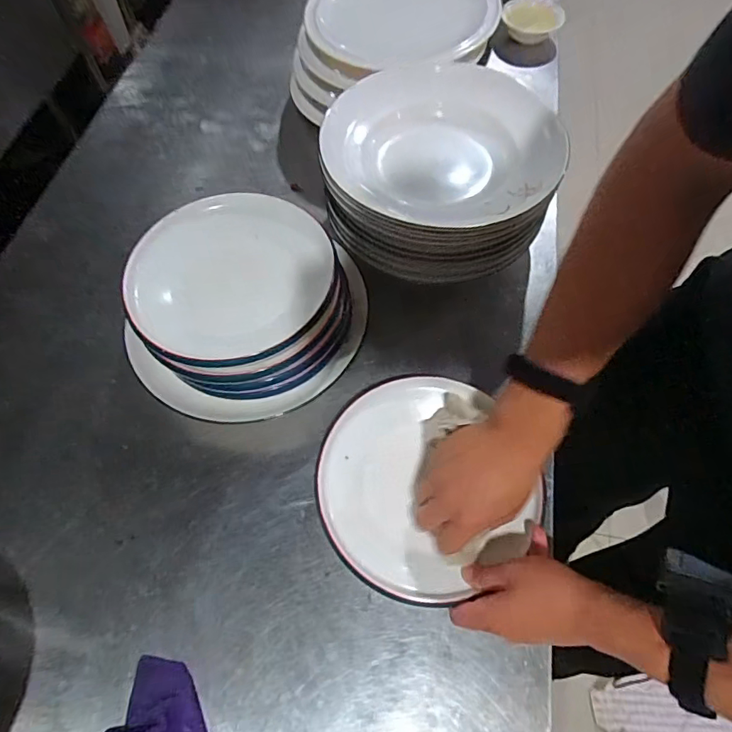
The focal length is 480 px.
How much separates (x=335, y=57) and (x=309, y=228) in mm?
316

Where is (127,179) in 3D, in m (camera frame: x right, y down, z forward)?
(-0.381, -0.298, 0.760)

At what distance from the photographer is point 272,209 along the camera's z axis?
59.7 cm

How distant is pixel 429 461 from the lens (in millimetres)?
491

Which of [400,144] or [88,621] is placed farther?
[400,144]

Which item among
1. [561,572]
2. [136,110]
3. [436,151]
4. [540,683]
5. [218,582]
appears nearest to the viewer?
[561,572]

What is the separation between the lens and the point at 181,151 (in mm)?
800

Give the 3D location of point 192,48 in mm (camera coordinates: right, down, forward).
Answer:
(-347, -637, 953)

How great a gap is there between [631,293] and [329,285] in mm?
296

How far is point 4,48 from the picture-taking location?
4.730ft

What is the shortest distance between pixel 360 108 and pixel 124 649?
68.7cm

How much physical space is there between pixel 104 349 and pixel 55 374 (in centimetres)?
6.3

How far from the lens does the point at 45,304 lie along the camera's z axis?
65.7 centimetres

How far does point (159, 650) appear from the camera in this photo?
47.1 cm

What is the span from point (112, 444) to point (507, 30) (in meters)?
0.94

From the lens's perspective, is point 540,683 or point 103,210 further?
point 103,210

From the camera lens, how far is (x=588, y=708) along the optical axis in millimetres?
1095

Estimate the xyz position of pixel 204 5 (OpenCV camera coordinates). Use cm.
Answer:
(-34.3, -76.6, 101.2)

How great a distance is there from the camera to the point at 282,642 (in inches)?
18.63

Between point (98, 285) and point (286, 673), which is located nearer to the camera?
point (286, 673)

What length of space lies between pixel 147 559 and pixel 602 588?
44.6 cm

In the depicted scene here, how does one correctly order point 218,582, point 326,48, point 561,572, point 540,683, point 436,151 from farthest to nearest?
1. point 326,48
2. point 436,151
3. point 218,582
4. point 540,683
5. point 561,572

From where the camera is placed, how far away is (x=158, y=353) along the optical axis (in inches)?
19.47
